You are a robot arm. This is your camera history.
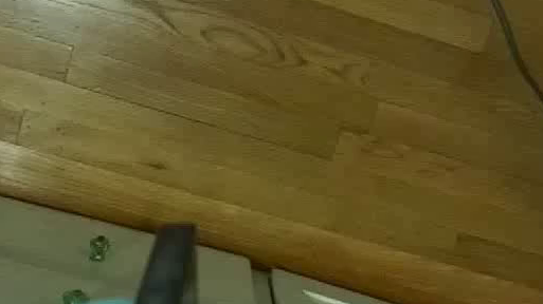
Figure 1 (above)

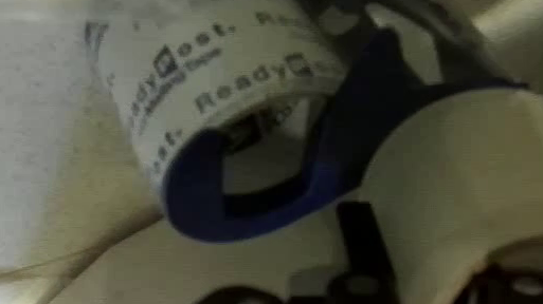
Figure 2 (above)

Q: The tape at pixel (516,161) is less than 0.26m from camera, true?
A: Yes
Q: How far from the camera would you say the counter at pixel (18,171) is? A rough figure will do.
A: Approximately 0.2m
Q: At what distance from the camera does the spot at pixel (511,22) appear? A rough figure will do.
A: Approximately 0.3m
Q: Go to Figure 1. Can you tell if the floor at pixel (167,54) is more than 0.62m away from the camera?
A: Yes
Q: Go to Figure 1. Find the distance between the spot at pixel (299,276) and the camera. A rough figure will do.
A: Approximately 1.3m
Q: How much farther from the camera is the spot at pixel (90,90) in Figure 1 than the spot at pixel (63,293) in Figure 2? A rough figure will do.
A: 0.9m
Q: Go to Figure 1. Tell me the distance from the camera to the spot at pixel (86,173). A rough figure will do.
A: Approximately 1.2m
